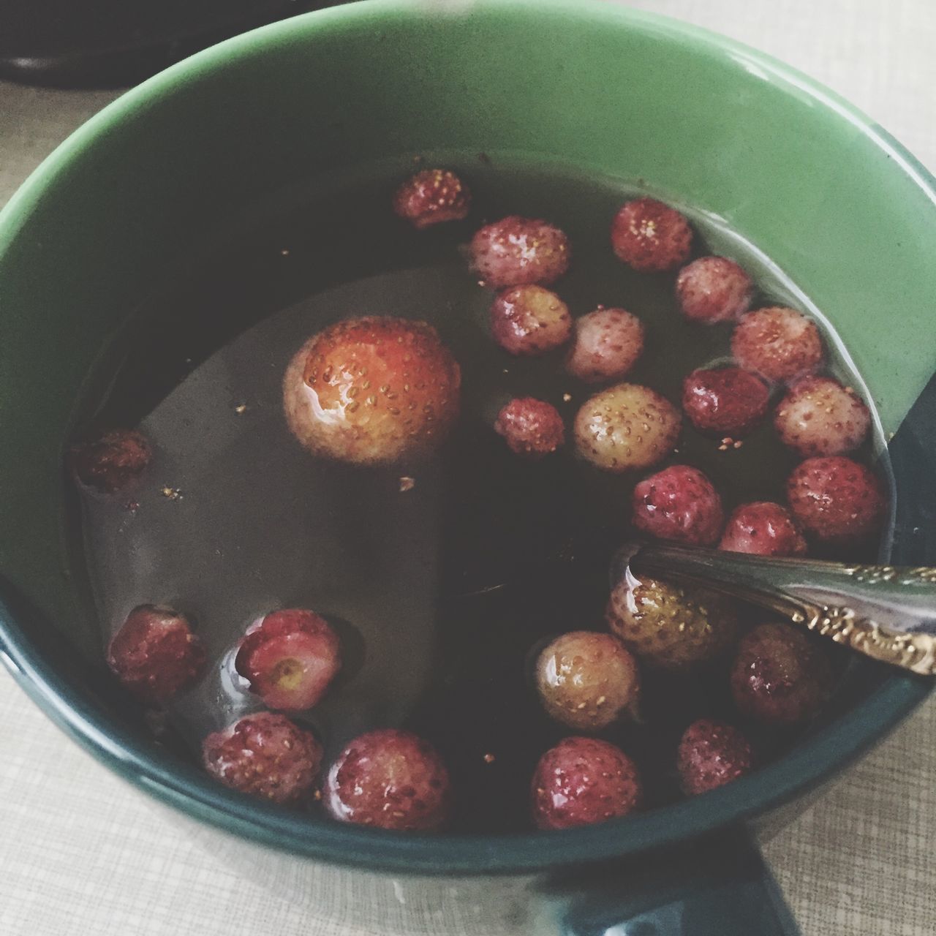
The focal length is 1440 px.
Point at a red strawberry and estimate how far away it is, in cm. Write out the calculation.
Location: (373, 390)
Edges: (284, 403), (461, 376)
Size in the image = sqrt((461 - 284)^2 + (403 - 376)^2) = 179 px
Actual size ≈ 2.0 cm
Depth = focal length * actual size / size in the image = 1440 * 2.0 / 179 = 16.1 cm
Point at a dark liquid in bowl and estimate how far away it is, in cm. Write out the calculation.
Location: (426, 540)
Edges: (129, 338), (785, 737)
Size in the image = sqrt((785 - 129)^2 + (737 - 338)^2) = 768 px
Actual size ≈ 8.6 cm
Depth = focal length * actual size / size in the image = 1440 * 8.6 / 768 = 16.1 cm
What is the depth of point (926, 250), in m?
0.143
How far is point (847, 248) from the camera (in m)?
0.156
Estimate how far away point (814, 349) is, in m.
0.164
